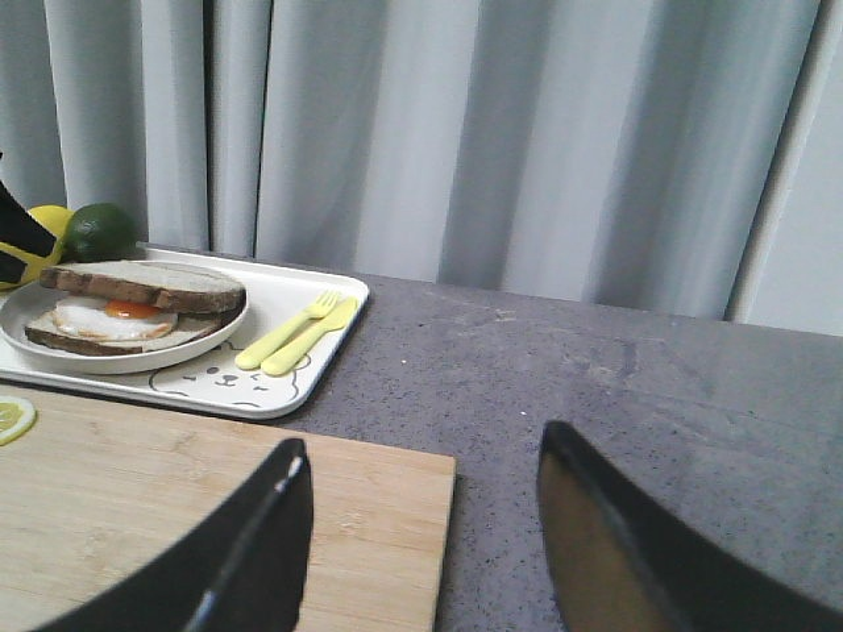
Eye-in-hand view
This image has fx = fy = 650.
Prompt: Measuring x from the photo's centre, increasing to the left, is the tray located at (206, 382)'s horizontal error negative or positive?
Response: Positive.

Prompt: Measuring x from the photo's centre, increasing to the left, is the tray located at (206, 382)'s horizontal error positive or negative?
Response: Positive.

